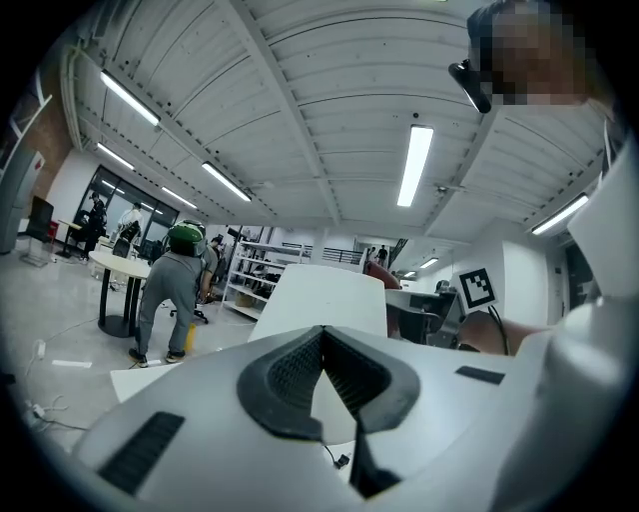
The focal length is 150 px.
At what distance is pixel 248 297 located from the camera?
3.64 m

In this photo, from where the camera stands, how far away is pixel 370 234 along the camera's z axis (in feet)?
11.12

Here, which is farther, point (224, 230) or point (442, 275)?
point (224, 230)

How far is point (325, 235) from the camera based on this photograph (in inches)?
147.38

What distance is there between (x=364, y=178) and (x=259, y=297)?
3.12 m

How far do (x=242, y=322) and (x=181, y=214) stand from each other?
453.8 cm

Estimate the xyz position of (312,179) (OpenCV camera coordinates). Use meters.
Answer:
(-0.120, -1.173, 2.194)

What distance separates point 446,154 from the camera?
1.31m

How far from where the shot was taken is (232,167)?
8.152ft

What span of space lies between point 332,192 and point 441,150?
1.90m

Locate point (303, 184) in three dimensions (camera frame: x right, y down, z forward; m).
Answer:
(-0.320, -1.347, 2.713)

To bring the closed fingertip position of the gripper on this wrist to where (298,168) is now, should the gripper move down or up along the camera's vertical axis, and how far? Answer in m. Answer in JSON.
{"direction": "up", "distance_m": 1.510}

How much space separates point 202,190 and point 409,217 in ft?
17.50

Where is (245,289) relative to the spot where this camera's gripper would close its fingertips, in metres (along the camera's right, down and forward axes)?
(-1.888, 0.818, 3.410)

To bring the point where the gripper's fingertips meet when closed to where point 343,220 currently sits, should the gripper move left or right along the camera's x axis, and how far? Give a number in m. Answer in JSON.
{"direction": "right", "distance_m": 0.590}

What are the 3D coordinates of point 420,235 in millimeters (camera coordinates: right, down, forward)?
(2255, -434, 2983)

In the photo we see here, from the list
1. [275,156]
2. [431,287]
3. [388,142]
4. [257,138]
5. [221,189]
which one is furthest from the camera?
[431,287]

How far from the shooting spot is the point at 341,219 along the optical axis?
12.025ft

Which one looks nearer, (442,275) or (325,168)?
(325,168)

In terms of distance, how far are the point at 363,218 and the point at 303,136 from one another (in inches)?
90.60

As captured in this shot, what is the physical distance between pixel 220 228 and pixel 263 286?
3.27 m

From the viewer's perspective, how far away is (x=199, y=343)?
1593 mm

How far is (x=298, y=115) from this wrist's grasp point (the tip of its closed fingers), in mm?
2029

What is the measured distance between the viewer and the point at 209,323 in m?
2.29

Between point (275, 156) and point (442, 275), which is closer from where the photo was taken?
point (275, 156)

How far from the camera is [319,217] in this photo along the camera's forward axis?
3.85 m

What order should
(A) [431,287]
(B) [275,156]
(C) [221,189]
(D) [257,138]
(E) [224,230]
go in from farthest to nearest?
(E) [224,230] → (A) [431,287] → (C) [221,189] → (B) [275,156] → (D) [257,138]
